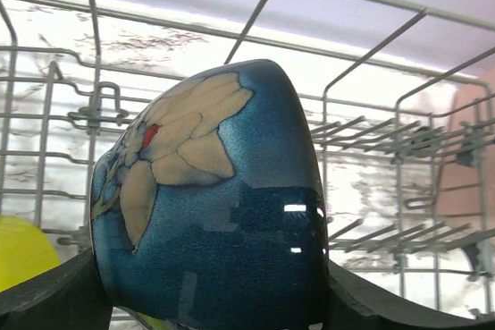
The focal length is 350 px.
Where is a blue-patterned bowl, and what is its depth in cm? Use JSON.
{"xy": [209, 232], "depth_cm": 9.6}
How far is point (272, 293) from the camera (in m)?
0.093
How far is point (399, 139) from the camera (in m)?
0.423
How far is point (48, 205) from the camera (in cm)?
31.2
